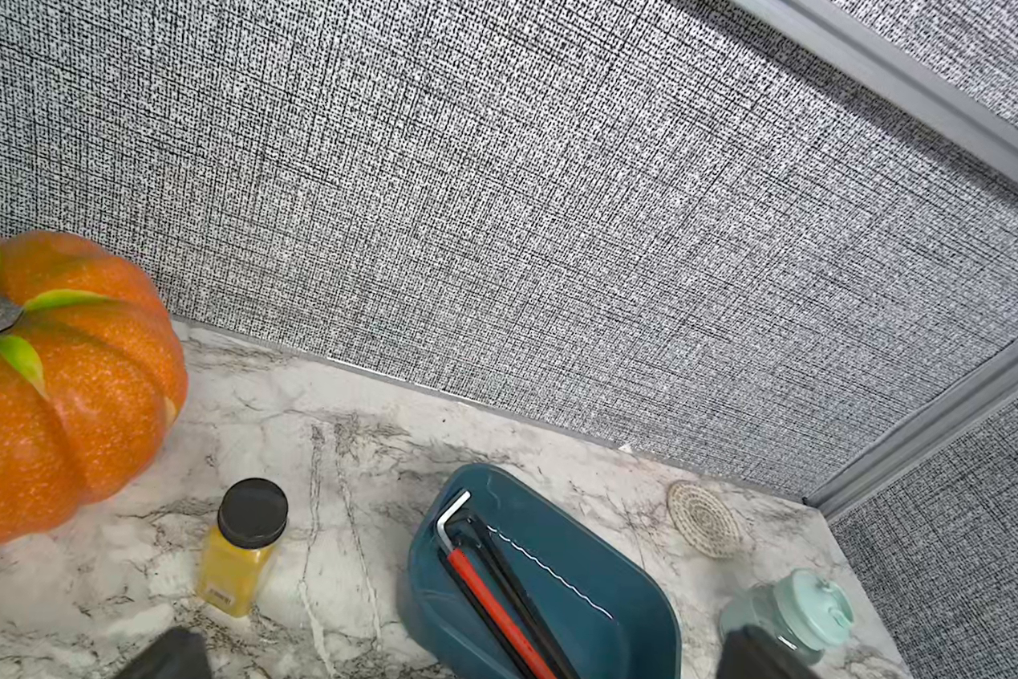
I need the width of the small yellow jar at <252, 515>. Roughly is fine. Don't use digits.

forty-one millimetres

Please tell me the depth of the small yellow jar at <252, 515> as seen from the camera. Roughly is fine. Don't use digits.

three hundred forty-five millimetres

